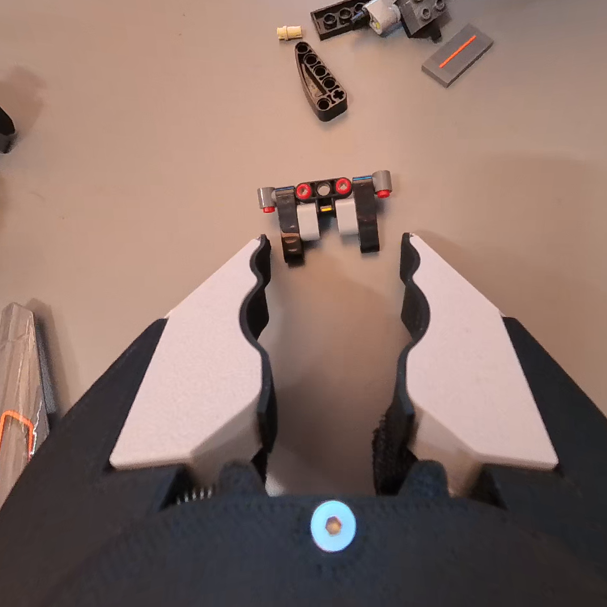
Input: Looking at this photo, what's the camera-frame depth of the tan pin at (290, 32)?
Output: I'd say 168 mm.
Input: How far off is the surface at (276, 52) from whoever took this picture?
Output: 173 mm or so.
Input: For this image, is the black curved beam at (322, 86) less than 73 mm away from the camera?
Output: No.
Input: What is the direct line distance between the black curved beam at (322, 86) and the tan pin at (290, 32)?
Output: Around 39 mm, point to point.
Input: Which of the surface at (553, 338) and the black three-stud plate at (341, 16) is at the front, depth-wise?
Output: The surface at (553, 338) is closer.
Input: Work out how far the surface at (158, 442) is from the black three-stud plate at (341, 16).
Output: Roughly 202 mm.
